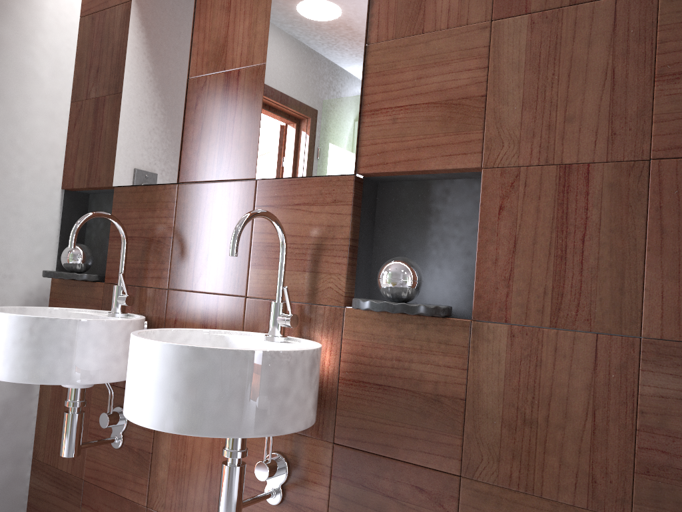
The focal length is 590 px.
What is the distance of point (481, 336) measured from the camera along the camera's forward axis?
47.5 inches

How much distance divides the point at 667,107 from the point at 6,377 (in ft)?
5.15

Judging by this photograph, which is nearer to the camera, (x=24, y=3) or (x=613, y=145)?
(x=613, y=145)

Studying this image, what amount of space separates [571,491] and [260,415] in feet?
1.94

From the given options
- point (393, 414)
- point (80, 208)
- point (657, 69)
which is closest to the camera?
point (657, 69)

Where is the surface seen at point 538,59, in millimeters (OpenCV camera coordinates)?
(398, -395, 1190)

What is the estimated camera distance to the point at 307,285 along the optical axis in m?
1.47

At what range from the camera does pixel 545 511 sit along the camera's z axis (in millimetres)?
1105

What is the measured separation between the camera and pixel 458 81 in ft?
4.22

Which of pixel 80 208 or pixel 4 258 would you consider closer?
pixel 4 258

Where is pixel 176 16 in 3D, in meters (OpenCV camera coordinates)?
(-0.51, -0.75, 1.84)

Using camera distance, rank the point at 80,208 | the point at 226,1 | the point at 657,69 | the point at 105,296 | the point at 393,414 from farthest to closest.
the point at 80,208 → the point at 105,296 → the point at 226,1 → the point at 393,414 → the point at 657,69

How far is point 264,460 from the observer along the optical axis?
1.43 m

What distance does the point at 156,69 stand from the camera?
1.88 metres

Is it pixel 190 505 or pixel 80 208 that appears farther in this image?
pixel 80 208

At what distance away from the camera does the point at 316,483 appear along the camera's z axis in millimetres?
1398

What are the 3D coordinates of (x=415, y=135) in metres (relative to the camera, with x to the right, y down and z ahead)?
(0.17, -0.27, 1.34)

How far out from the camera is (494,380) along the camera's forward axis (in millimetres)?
1182

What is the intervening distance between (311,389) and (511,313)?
1.44 ft

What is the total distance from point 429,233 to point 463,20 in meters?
0.48

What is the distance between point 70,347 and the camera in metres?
1.48

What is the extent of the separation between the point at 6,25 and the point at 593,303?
1.98 m

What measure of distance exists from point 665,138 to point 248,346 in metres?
1.00
